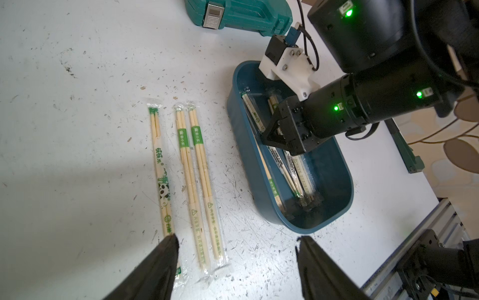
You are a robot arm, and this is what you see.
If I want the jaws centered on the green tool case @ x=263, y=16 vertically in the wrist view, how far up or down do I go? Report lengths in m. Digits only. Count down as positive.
-0.169
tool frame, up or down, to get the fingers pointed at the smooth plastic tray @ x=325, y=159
down
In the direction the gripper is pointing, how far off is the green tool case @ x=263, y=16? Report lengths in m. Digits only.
0.406
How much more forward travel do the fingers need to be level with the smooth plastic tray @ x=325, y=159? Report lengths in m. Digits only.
0.195
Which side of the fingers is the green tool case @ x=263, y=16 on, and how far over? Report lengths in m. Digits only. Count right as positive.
0.056
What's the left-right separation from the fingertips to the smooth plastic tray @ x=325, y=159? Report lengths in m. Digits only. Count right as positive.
0.154
